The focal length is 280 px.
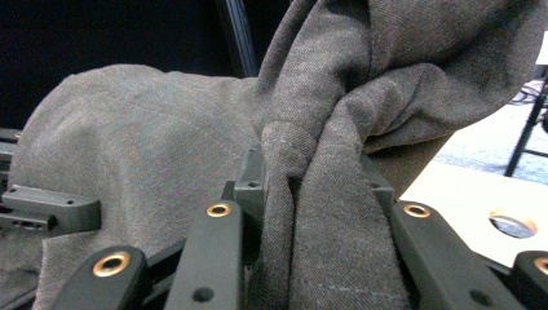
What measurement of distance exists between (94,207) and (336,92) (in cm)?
12.9

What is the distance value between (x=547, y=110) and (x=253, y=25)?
1.188 metres

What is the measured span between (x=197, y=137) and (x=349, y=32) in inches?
2.95

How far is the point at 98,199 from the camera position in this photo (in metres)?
0.141

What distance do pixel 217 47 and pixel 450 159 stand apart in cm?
122.6

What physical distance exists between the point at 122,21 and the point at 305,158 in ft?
3.705

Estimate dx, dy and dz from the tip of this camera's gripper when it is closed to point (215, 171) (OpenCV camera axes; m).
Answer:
(-0.032, 0.000, 0.001)

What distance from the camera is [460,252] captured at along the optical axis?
0.191 ft

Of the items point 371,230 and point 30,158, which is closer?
point 371,230

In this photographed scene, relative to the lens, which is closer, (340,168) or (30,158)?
(340,168)

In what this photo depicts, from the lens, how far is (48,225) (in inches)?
5.26

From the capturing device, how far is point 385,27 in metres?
0.092

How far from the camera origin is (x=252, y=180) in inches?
3.32

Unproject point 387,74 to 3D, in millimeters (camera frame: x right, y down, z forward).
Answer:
(41, -29, 100)

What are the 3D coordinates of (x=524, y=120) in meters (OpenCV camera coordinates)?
(1.289, -0.175, 1.435)

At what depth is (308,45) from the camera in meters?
0.097

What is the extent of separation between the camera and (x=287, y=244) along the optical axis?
0.244 feet

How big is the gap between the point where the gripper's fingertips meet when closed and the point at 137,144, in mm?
80

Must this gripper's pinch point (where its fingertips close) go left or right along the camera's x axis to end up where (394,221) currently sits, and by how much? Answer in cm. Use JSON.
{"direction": "right", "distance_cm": 2.2}

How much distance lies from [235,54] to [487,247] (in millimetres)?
1333

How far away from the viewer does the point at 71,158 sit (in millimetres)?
138

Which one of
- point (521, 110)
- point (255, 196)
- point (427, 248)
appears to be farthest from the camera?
point (521, 110)

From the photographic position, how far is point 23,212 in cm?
13.7

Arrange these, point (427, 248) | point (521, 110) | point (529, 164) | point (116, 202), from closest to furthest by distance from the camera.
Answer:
point (427, 248) < point (116, 202) < point (529, 164) < point (521, 110)

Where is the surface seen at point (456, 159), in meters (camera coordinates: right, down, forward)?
(0.863, 0.023, 1.314)

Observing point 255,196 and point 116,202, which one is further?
point 116,202

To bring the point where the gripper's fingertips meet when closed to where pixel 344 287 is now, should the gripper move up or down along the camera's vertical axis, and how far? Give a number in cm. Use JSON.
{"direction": "down", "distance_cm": 2.2}
